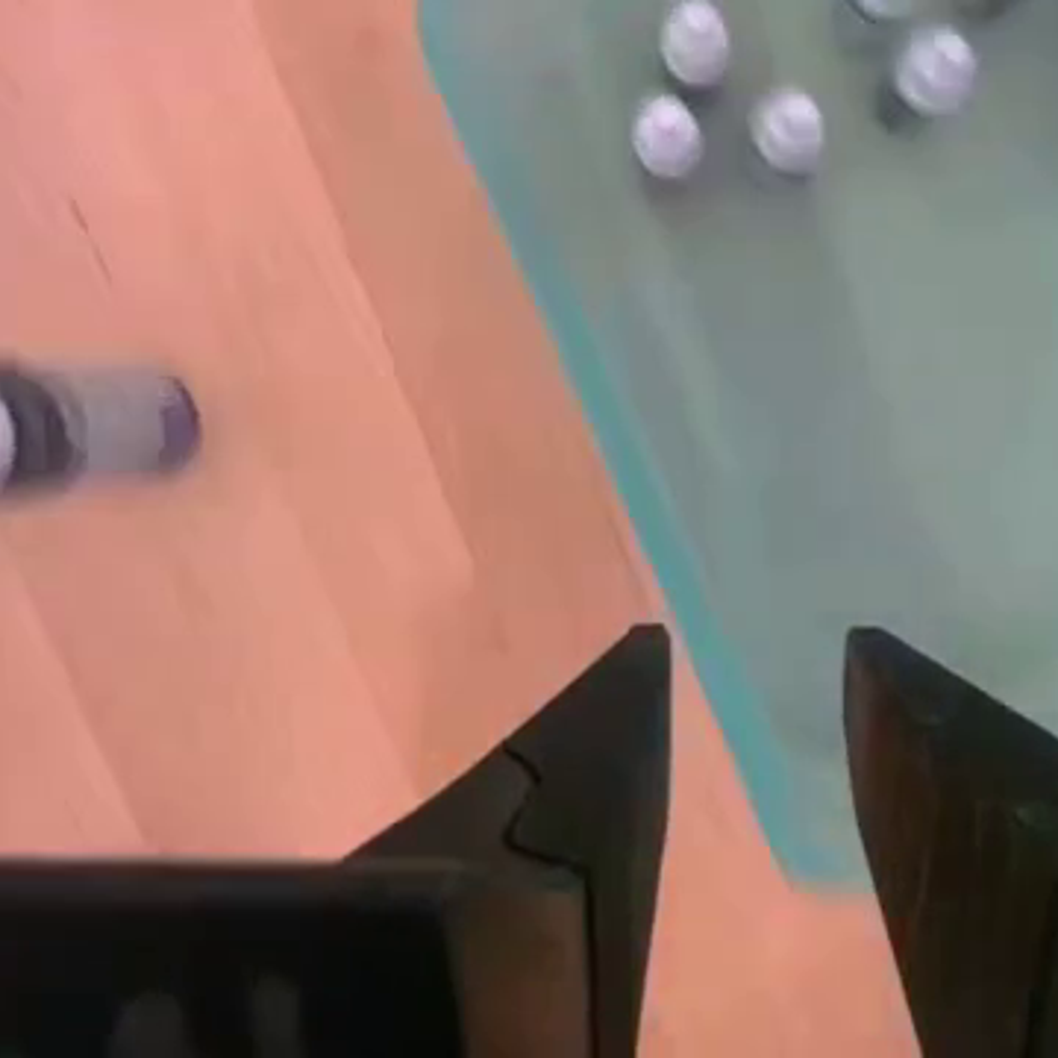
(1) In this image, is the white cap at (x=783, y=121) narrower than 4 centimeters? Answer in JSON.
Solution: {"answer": true}
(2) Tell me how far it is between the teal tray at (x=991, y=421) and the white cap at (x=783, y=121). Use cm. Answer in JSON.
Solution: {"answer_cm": 11.3}
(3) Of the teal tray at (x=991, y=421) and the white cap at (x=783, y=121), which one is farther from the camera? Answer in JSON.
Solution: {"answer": "teal tray"}
